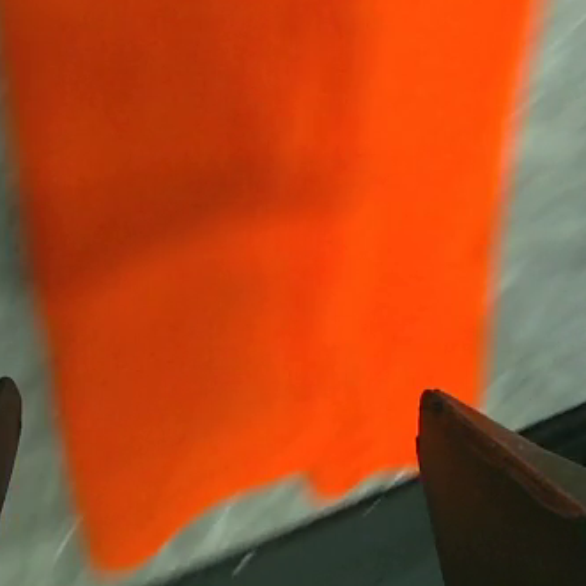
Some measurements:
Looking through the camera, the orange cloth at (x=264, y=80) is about 218 mm away.
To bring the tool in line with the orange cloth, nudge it right.
